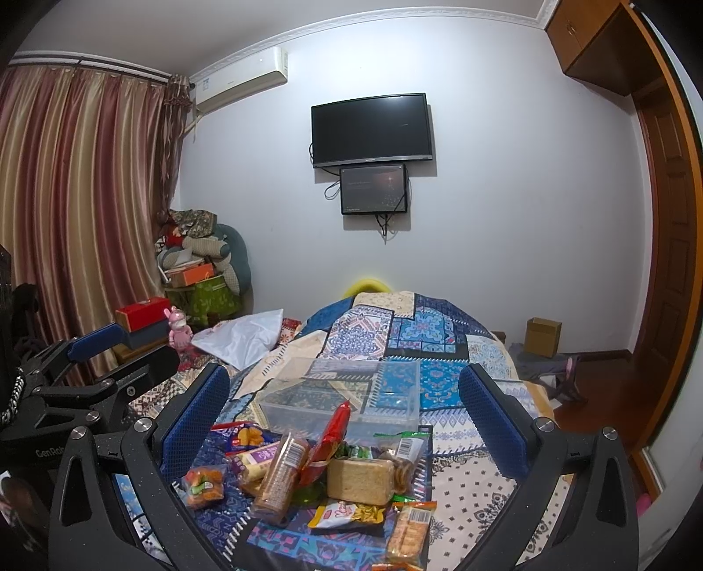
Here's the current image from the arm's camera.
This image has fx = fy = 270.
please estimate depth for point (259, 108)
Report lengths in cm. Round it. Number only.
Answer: 163
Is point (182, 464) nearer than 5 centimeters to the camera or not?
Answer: no
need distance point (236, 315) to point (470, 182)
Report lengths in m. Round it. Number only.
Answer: 1.92
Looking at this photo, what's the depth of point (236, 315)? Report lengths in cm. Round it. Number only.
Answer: 206
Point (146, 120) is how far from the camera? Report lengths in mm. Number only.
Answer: 1456
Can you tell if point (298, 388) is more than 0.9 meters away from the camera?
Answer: no
